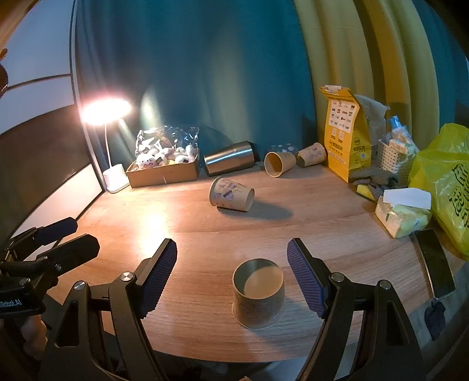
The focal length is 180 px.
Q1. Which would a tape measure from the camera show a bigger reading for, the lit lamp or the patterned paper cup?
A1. The lit lamp

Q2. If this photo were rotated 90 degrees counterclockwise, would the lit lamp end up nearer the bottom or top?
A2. Bottom

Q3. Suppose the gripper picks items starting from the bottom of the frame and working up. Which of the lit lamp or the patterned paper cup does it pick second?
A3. The lit lamp

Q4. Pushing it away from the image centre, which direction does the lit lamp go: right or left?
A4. Left

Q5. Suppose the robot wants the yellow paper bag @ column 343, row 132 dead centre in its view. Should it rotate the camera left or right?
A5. Right

